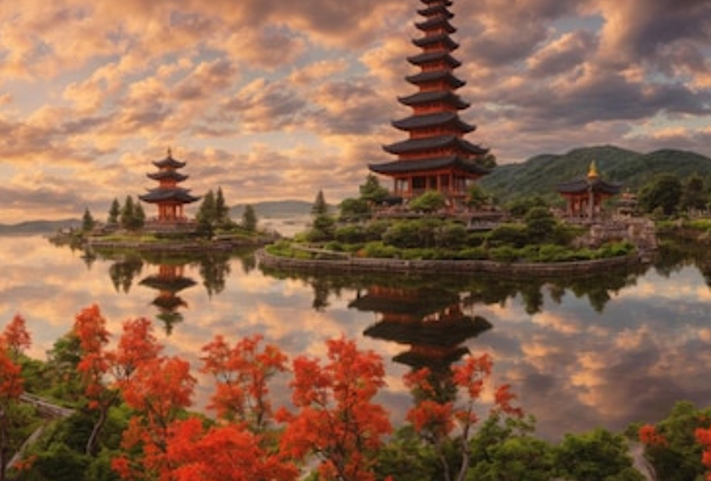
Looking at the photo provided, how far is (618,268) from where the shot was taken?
203 feet

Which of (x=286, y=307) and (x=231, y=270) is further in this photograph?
(x=231, y=270)

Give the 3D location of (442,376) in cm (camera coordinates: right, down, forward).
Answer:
(393, 619, 2890)

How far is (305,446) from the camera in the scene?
15171 millimetres

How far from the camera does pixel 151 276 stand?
6737cm

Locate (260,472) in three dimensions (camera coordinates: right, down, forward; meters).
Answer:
(-1.97, 4.82, 13.00)

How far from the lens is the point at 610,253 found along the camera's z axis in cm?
6436

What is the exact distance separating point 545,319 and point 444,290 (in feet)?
41.7

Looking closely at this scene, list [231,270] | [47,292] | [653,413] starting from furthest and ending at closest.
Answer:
[231,270] > [47,292] > [653,413]

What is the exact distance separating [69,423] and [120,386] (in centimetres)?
316

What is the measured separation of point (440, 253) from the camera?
65.3 m

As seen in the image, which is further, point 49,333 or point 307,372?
point 49,333

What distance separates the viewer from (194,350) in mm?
34087

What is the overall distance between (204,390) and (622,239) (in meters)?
60.1

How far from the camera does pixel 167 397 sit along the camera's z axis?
18692 mm

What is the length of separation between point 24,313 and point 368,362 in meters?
38.0

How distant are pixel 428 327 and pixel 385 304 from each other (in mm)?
8715

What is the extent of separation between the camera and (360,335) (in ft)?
124

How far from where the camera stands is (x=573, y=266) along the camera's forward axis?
195 feet

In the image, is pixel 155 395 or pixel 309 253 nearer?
pixel 155 395

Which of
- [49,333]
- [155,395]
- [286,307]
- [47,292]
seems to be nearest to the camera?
[155,395]

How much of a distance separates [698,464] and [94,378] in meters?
19.5

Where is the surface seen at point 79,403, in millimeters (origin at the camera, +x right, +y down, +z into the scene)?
(-10665, 6306, 24249)
